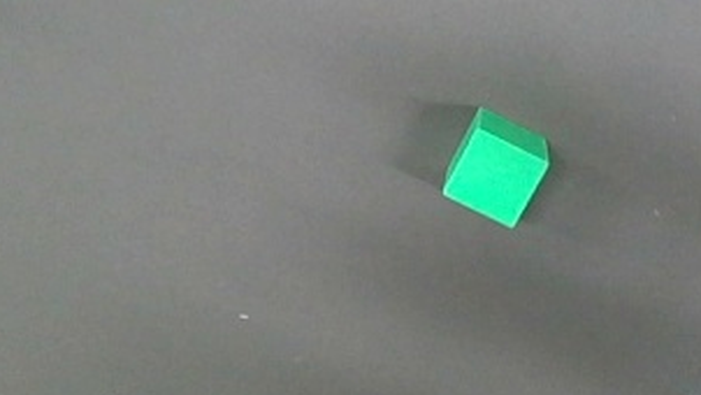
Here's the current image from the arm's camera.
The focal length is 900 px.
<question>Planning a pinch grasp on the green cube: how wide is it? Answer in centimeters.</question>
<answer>3.8 cm.</answer>
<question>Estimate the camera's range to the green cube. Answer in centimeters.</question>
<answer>39.5 cm.</answer>
